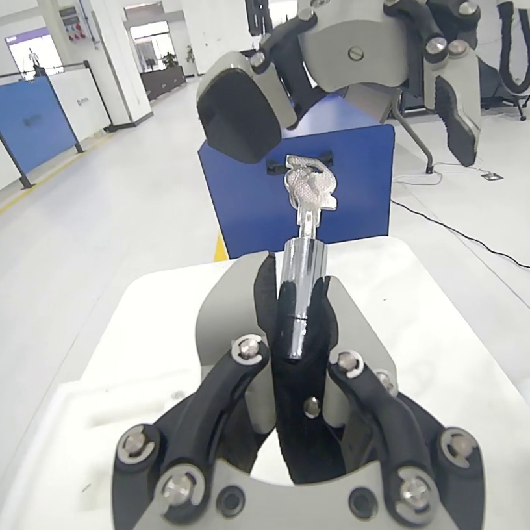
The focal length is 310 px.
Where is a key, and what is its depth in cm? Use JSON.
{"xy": [310, 184], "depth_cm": 14.7}
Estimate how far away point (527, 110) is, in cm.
370.1
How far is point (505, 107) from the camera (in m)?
3.913
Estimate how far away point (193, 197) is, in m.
2.586
